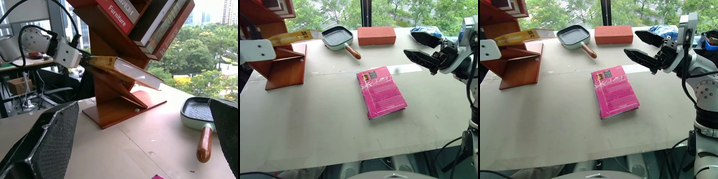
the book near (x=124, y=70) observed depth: 431 millimeters
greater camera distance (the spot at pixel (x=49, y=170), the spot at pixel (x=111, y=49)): The spot at pixel (x=111, y=49)
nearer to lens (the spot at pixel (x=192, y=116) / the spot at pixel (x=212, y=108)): The spot at pixel (x=212, y=108)
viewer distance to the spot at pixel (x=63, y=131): 81 millimeters
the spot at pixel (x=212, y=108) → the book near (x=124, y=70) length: 342 millimeters
